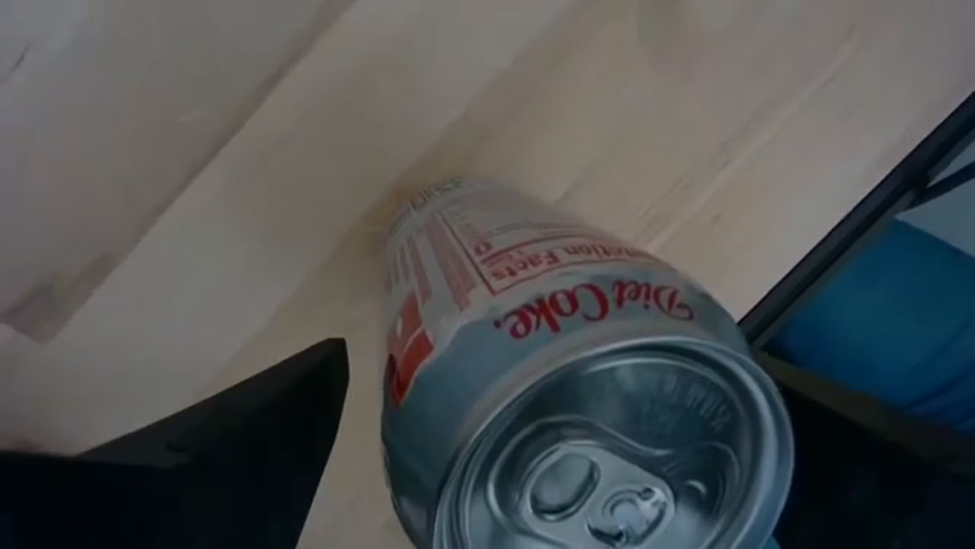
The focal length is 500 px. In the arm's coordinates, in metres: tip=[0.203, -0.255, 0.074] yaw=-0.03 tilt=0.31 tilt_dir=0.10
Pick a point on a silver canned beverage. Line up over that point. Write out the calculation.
Silver canned beverage: pixel (587, 432)
Going straight down, the gripper lands at: (536, 365)
Gap right in the picture ≈ -0.009 m, ignoring height (the point only appears right of the landing spot because of the viewpoint)
Gap up in the picture ≈ 0.011 m, ignoring height (the point only appears below the landing spot because of the viewpoint)
Picture right, in the arm's axes = (cos(yaw), sin(yaw)) = (cos(-0.03), sin(-0.03)) = (1.000, -0.030)
Picture up, in the arm's axes = (-sin(yaw), cos(yaw)) = (0.030, 1.000)
Move = gap right * picture right + gap up * picture up = -0.009 * (1.000, -0.030) + 0.011 * (0.030, 1.000) = (-0.009, 0.011) m
New position = tip + move = (0.203, -0.255) + (-0.009, 0.011) = (0.194, -0.244) m
Length of the move = sqrt((-0.009)^2 + 0.011^2) = 0.014 m
Already lined up (within 0.02 m)? 0.014 < 0.02, so yes
